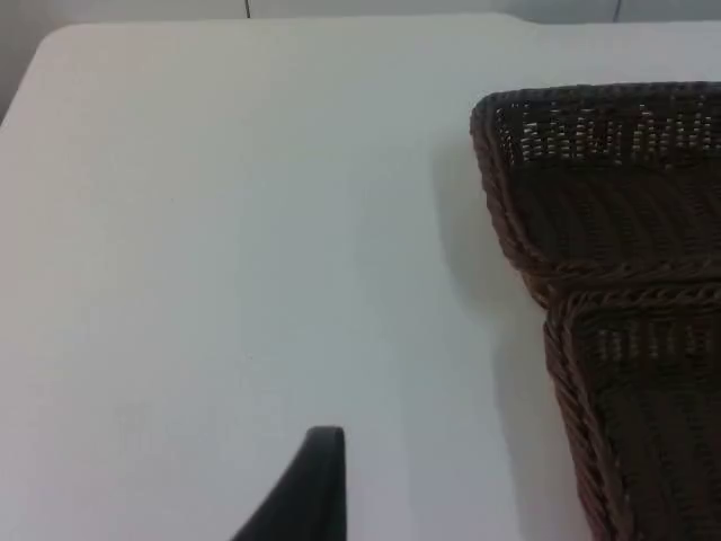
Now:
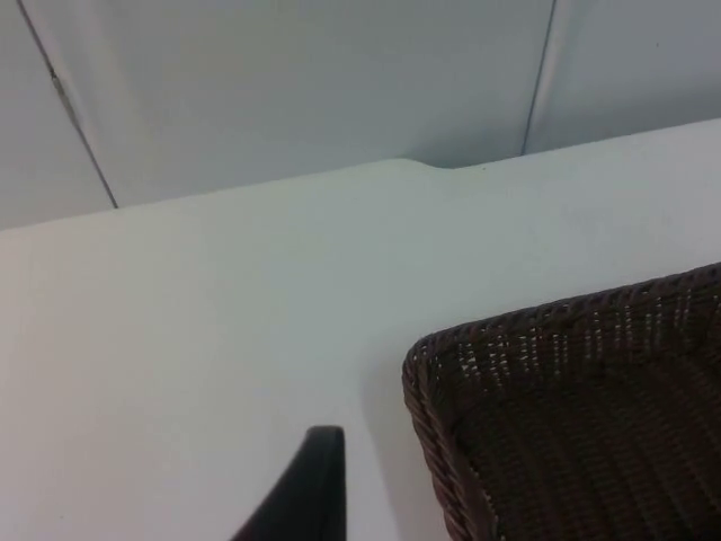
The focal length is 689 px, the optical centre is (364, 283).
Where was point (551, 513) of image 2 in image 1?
[582, 247]
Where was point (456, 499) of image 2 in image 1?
[501, 190]
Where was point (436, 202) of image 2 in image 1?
[524, 46]
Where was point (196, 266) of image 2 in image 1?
[307, 64]
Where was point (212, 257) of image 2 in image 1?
[321, 60]
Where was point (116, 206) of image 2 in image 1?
[248, 17]
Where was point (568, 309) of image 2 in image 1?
[627, 91]
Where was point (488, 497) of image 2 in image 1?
[528, 231]
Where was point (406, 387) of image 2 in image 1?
[474, 126]
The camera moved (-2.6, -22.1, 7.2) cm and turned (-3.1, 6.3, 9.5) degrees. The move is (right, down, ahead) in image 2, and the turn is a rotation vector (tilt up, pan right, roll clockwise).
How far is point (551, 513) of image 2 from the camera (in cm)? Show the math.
Same point in image 1: (582, 247)
Lens distortion: small
Corrected for the turn = (582, 247) rotated by (3.1, -6.3, -9.5) degrees = (491, 183)
Parallax in y = 183 - 513 = -330 px
Pixels from centre = 183 - 283 = -100 px
Depth = (focal length × move down - pixels from centre × move ahead) / parallax = (689 × (-22.1) - (-100) × 7.2) / (-330) = (-15226.9 - (-720)) / (-330) = -14506.9 / (-330) = 44.0 cm
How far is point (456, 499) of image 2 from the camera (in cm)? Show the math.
Same point in image 1: (501, 190)
Lens distortion: small
Corrected for the turn = (501, 190) rotated by (3.1, -6.3, -9.5) degrees = (405, 138)
Parallax in y = 138 - 499 = -361 px
Pixels from centre = 138 - 283 = -145 px
Depth = (focal length × move down - pixels from centre × move ahead) / parallax = (689 × (-22.1) - (-145) × 7.2) / (-361) = (-15226.9 - (-1044)) / (-361) = -14182.9 / (-361) = 39.3 cm
